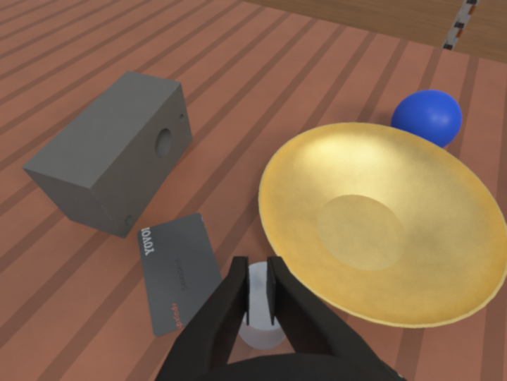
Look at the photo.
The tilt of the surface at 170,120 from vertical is 0 degrees.
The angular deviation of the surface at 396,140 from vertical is 27 degrees.
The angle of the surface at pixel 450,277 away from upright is 55 degrees.
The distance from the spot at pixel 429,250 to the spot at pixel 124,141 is 241 mm.
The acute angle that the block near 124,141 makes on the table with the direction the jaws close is 70 degrees.
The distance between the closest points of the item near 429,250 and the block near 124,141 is 95 mm.
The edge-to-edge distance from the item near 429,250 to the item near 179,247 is 49 mm.
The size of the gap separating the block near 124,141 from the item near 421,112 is 198 mm.
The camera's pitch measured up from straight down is 37 degrees.
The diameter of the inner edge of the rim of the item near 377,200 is 167 mm.
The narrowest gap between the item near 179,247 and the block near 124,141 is 7 mm.
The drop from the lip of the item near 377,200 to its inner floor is 41 mm.
